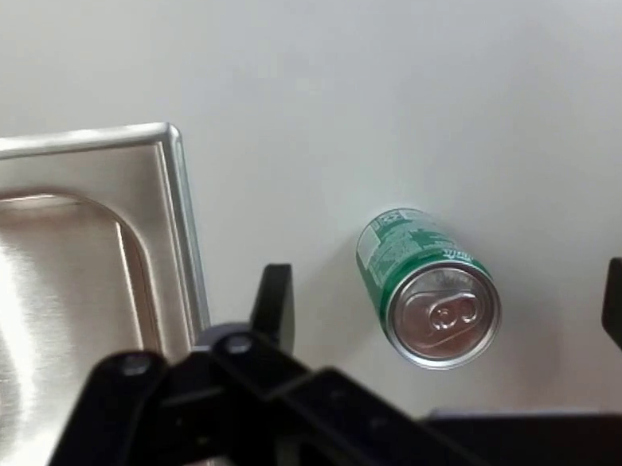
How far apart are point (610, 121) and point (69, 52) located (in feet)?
1.05

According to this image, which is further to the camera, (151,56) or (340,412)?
(151,56)

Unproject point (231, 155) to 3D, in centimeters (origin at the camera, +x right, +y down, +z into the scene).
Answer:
(-4.7, -4.6, 34.7)

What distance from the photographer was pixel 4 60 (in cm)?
32.7

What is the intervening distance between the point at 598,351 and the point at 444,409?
113mm

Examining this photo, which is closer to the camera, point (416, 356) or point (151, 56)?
point (416, 356)

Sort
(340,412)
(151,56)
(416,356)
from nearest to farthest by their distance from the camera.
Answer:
(340,412) → (416,356) → (151,56)

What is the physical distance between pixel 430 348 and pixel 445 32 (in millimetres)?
183

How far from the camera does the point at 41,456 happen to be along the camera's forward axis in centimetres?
39.0

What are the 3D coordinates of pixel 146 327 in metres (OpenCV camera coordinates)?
(-0.102, 0.059, 0.370)

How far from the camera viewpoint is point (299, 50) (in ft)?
1.09

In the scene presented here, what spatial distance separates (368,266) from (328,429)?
0.23 metres

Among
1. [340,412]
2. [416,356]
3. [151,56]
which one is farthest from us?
[151,56]

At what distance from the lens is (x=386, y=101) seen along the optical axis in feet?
1.12

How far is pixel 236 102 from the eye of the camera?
0.34 m

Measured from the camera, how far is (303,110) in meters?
0.34

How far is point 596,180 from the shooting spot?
0.36 m

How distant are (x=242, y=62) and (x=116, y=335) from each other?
185 millimetres

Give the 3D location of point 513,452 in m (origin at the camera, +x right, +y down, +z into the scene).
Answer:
(0.031, 0.034, 0.088)

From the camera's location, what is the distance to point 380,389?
392 millimetres

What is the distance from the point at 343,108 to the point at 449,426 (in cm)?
26.9

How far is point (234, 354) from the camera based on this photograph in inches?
4.49

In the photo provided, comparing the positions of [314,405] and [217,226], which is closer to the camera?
[314,405]
